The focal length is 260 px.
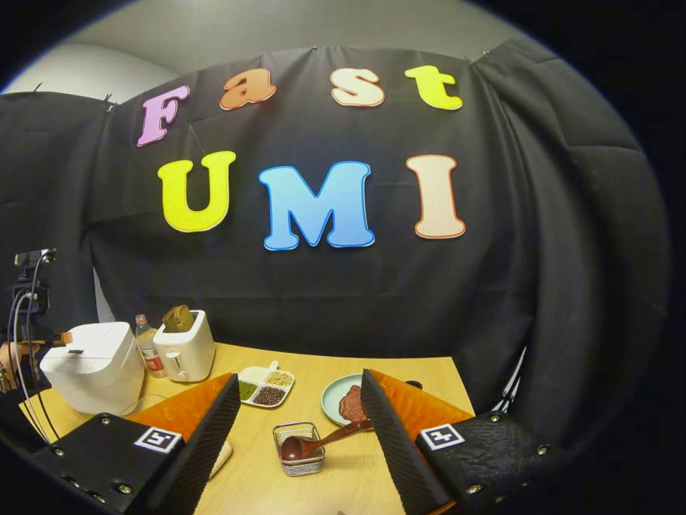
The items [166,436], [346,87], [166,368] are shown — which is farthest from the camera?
[346,87]

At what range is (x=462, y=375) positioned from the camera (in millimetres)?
691

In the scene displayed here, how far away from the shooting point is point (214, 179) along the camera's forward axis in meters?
0.72

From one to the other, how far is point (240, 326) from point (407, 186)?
751 millimetres

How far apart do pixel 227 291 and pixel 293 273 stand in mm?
247

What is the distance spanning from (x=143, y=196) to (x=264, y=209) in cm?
52.6

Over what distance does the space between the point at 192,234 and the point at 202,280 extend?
0.19m

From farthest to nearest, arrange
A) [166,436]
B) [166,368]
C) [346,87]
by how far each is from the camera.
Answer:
[346,87] > [166,368] > [166,436]

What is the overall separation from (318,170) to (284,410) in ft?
2.43

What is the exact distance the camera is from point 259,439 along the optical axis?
1.172ft

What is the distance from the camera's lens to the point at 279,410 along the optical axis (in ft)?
1.50

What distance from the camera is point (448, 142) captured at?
2.246ft

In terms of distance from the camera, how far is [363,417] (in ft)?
1.38

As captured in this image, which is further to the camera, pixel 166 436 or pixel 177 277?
pixel 177 277

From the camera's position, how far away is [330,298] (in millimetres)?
757

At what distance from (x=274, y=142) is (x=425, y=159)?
18.65 inches

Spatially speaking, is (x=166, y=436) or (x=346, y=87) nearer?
(x=166, y=436)

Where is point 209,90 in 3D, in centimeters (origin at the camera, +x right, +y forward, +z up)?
(-47.7, 66.8, 77.2)

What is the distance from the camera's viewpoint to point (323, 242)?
739 millimetres

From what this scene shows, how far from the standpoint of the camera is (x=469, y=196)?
688 mm

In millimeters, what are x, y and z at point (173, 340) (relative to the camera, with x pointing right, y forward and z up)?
(-414, 483, -235)

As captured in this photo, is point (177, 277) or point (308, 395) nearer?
point (308, 395)

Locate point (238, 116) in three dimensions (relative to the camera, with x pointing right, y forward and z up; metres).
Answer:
(-0.333, 0.687, 0.570)
